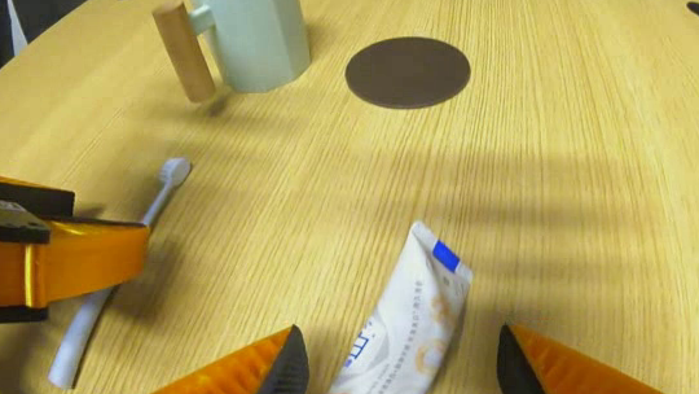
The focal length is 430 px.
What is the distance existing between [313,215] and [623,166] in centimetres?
17.1

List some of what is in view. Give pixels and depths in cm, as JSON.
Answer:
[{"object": "toothpaste", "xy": [379, 370], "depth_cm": 14.2}]

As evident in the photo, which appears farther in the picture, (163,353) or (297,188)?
(297,188)

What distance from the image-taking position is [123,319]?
0.184 meters

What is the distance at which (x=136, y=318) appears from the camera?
184 millimetres

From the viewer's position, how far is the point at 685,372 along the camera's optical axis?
0.399 feet

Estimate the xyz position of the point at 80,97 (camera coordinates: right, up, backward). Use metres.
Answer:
(-0.261, 0.098, -0.323)

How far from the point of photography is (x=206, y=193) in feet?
0.741

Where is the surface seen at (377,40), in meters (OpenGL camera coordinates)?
(0.019, 0.134, -0.295)

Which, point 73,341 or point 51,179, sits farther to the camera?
point 51,179

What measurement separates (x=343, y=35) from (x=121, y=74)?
21.7cm

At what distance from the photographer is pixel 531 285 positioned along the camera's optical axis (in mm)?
166

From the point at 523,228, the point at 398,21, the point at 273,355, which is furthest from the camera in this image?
the point at 398,21

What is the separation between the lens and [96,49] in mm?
387

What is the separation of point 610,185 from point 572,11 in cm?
22.0

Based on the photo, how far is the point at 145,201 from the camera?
230mm

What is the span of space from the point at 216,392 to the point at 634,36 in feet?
1.261

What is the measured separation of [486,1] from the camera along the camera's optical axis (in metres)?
0.317
